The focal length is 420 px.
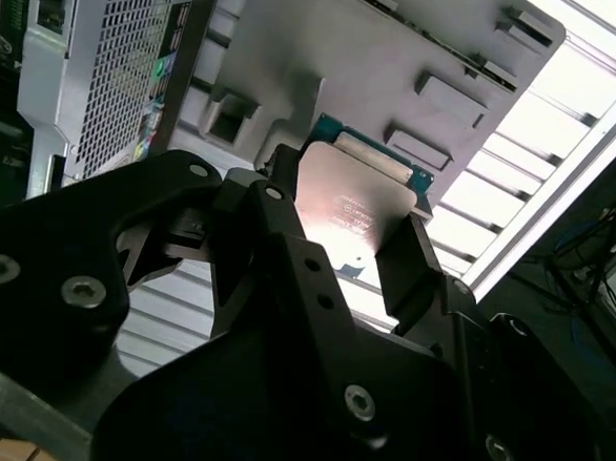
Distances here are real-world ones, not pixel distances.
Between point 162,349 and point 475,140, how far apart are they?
0.42m

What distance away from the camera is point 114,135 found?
0.863 feet

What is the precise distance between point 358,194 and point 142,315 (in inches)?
16.33

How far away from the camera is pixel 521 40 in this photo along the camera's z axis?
0.28 meters

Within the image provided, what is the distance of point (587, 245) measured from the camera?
4.185 ft

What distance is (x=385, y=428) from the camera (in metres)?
0.06

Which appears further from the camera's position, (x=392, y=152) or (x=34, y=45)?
(x=34, y=45)

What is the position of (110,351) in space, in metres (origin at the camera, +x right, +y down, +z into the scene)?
(-0.031, 0.019, 0.066)

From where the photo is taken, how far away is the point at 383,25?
302mm

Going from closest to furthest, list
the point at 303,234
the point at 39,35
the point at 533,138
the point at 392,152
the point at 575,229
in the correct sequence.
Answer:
the point at 303,234
the point at 392,152
the point at 39,35
the point at 533,138
the point at 575,229

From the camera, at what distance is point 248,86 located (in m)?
0.33

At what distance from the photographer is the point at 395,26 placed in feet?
0.99

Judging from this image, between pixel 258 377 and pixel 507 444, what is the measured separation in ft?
0.14

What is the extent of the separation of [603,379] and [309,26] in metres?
2.00

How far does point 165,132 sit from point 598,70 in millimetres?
345

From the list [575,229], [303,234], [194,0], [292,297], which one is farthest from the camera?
[575,229]

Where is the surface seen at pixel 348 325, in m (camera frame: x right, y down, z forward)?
(0.007, 0.017, 0.075)

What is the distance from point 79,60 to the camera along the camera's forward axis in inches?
7.08

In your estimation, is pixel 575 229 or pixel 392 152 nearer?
pixel 392 152

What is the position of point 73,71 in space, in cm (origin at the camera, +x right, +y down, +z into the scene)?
(-10.1, -6.8, 17.9)

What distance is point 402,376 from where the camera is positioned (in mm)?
79

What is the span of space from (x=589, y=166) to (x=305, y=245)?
364 mm

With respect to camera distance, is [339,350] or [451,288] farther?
[451,288]
